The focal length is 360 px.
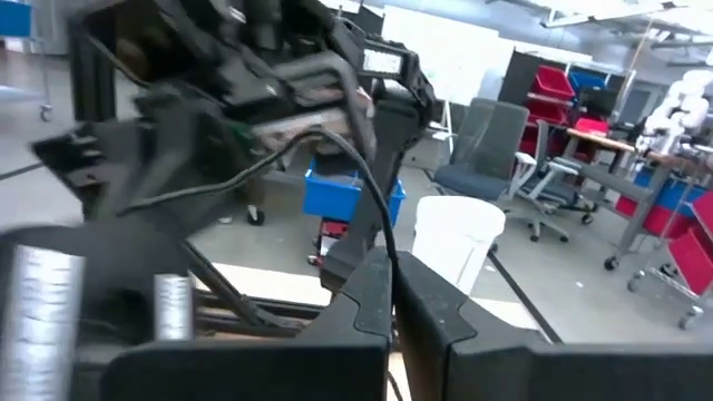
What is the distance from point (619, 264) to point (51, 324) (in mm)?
3784

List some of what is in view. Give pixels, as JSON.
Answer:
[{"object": "thin strand", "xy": [363, 170]}]

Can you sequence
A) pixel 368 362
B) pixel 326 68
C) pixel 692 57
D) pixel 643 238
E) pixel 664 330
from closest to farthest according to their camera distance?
pixel 368 362 < pixel 326 68 < pixel 664 330 < pixel 643 238 < pixel 692 57

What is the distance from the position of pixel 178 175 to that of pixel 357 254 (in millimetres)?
395

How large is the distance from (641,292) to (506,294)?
1.22 metres

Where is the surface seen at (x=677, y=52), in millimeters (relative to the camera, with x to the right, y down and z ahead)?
(3863, -1811, 4332)

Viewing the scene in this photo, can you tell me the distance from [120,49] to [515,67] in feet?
15.54

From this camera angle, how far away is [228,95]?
0.575 ft

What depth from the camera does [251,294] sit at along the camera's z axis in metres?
0.66

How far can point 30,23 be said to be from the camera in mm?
3304

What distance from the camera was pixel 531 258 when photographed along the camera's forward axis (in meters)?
2.88

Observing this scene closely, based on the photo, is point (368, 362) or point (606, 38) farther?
point (606, 38)

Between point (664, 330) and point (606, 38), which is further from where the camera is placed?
point (606, 38)

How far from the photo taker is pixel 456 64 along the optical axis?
4568 mm

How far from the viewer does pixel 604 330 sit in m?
2.14

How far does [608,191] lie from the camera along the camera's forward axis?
352.3cm

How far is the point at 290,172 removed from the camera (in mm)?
2637

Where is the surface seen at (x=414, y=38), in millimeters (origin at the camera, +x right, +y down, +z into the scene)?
(706, -2043, 4477)
